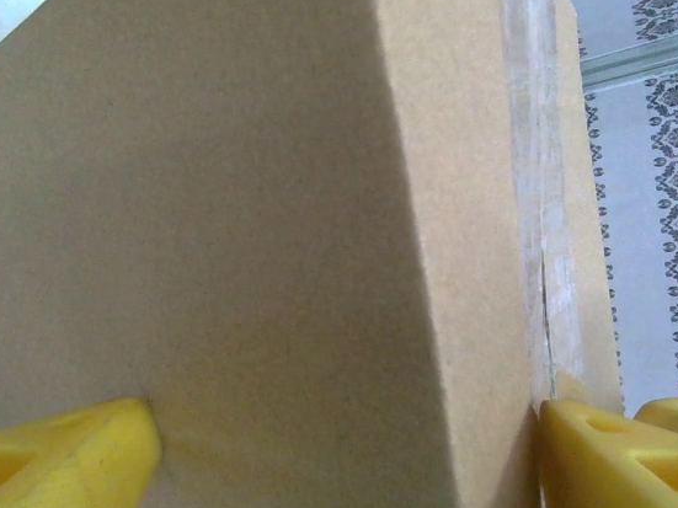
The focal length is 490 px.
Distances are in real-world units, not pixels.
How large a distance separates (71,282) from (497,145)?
0.280 feet

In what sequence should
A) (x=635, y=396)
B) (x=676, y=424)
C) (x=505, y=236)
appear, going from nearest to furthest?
(x=505, y=236), (x=676, y=424), (x=635, y=396)

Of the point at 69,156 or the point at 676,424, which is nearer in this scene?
the point at 69,156

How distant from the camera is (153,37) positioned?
2.75 inches

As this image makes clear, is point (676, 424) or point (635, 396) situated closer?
point (676, 424)

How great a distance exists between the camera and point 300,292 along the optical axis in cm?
6.4

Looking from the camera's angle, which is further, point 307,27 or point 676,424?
point 676,424

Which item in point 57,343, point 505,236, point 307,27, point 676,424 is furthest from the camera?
point 676,424

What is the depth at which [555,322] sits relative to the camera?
9.4cm

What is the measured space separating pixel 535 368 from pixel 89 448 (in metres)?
0.07

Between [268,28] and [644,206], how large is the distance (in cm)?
75.7

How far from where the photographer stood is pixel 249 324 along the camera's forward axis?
0.07 m

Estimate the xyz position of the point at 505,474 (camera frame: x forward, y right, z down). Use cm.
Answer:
(7.1, 2.4, 3.2)

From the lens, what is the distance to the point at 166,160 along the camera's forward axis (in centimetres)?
7.3

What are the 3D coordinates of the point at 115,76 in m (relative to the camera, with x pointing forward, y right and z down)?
(0.077, -0.036, -0.029)

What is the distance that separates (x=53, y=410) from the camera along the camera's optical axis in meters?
0.11

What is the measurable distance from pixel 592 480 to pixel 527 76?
0.219 feet

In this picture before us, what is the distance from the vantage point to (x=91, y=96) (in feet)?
0.27

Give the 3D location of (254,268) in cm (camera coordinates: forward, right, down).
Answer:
(6.8, -1.2, 0.2)

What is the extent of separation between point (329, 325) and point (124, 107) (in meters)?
0.05

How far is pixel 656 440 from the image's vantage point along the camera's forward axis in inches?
2.93

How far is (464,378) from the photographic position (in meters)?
0.06

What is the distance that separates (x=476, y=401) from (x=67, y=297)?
0.08 metres
